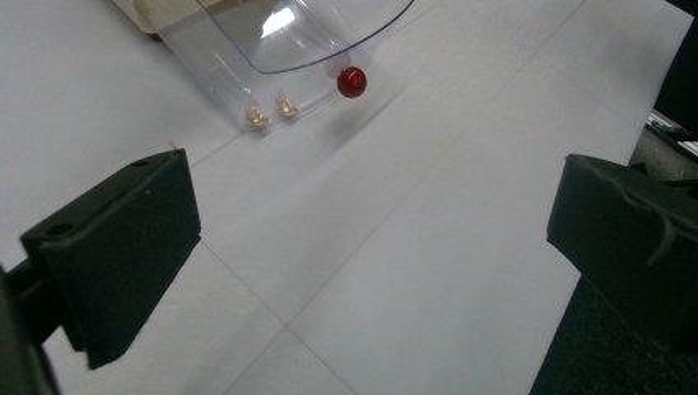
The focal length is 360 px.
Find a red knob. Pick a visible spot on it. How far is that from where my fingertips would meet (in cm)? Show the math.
Where the fingertips would meet: at (364, 182), depth ≈ 10.8 cm
Red knob: at (351, 81), depth ≈ 19.8 cm
Forward = object depth - fingertip depth = 19.8 - 10.8 = 9.0 cm
Right of the fingertips ≈ -0.3 cm
Down from the fingertips ≈ -6.0 cm
Straight-line distance = √(forward² + right² + down²) = √(9.0² + (-0.3)² + (-6.0)²) = 10.8 cm
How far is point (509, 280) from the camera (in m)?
0.197
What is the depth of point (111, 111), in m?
0.192
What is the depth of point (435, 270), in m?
0.189
